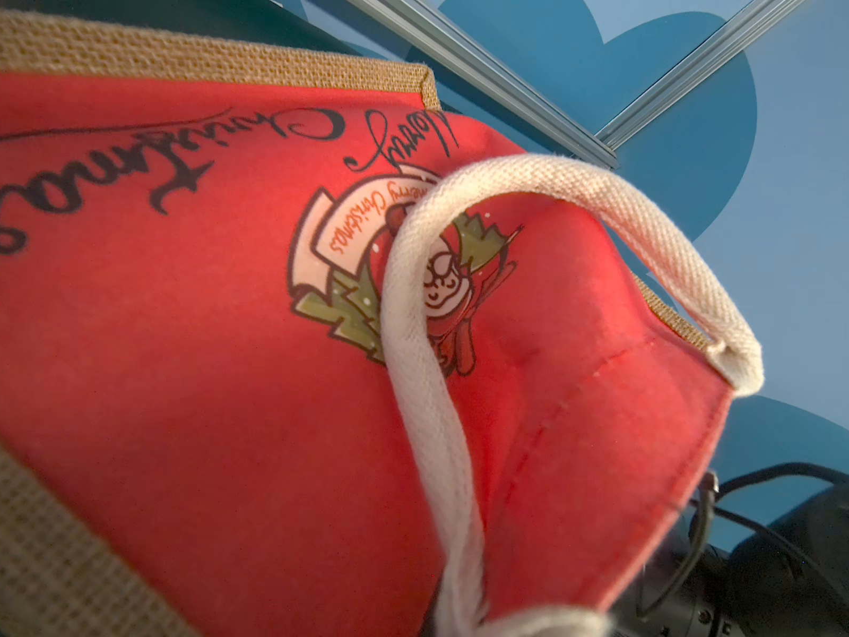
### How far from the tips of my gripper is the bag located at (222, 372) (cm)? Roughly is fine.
7

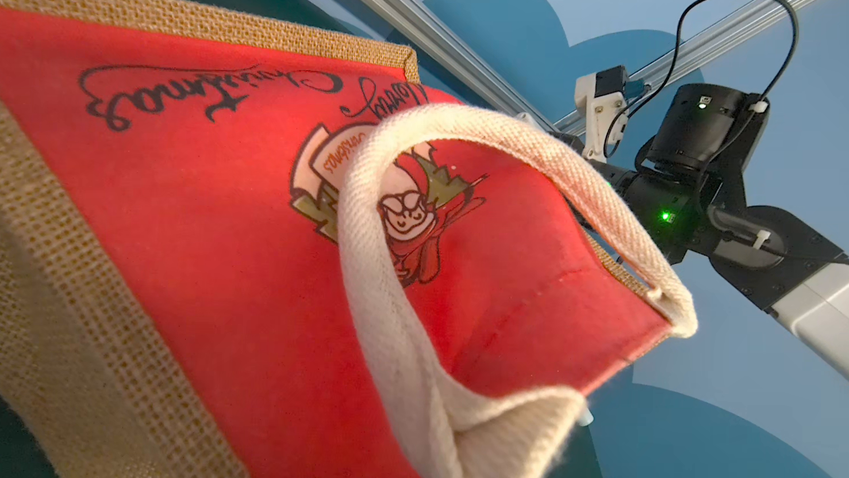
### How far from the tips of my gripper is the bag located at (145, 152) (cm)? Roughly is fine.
12

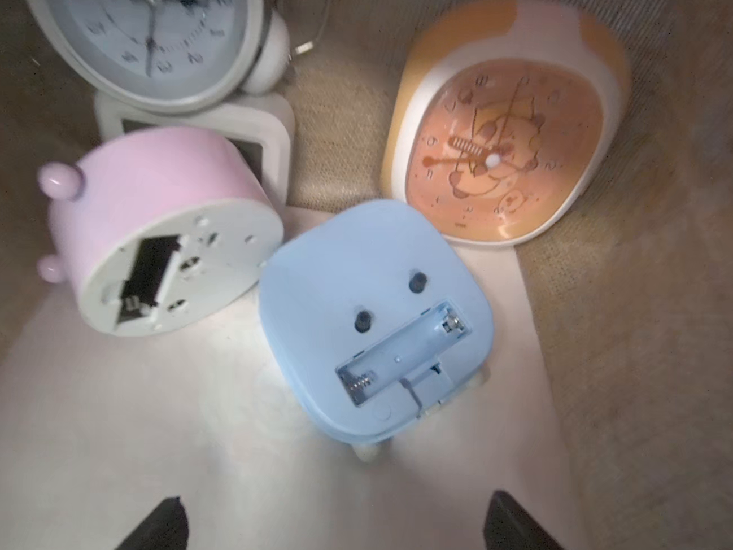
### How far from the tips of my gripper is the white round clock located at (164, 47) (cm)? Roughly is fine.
16

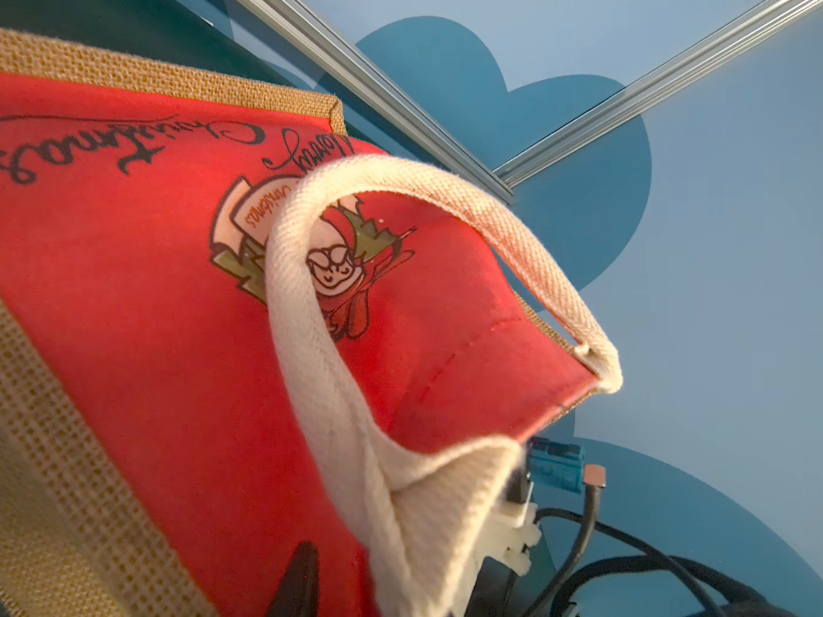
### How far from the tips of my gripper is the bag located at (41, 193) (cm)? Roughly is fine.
13

